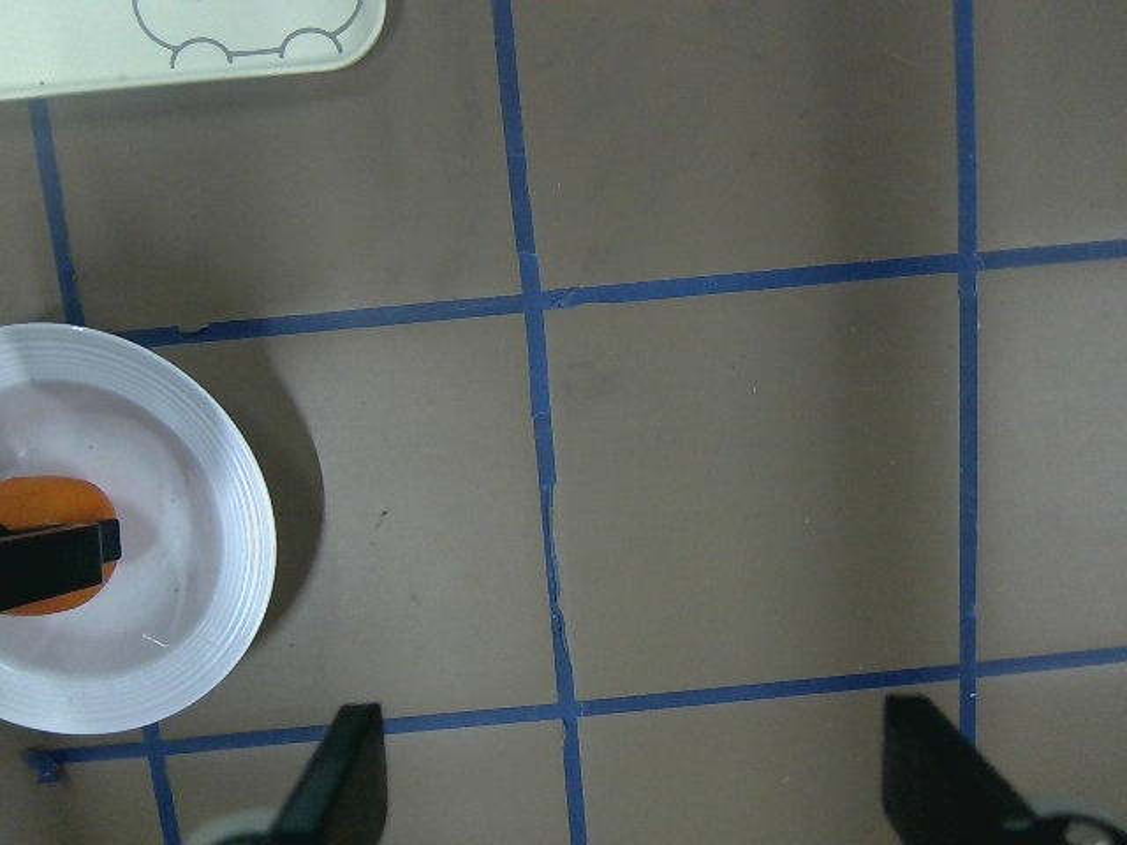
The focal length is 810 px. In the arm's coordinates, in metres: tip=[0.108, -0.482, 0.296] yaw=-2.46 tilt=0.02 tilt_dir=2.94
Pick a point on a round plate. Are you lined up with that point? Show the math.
Round plate: pixel (95, 409)
Spot straight below the gripper: (583, 468)
Gap right in the image ≈ -0.259 m
Gap up in the image ≈ 0.041 m
Image right, in the arm's axes = (cos(yaw), sin(yaw)) = (cos(-2.46), sin(-2.46)) = (-0.777, -0.630)
Image up, in the arm's axes = (-sin(yaw), cos(yaw)) = (0.630, -0.777)
Move = gap right × image right + gap up × image up = -0.259 × (-0.777, -0.630) + 0.041 × (0.630, -0.777) = (0.227, 0.131) m
Target = tip + move = (0.108, -0.482) + (0.227, 0.131) = (0.335, -0.351) m
Length of the move = √(0.227² + 0.131²) = 0.262 m
Lined up (within 0.02 m)? 0.262 ≥ 0.02, so no
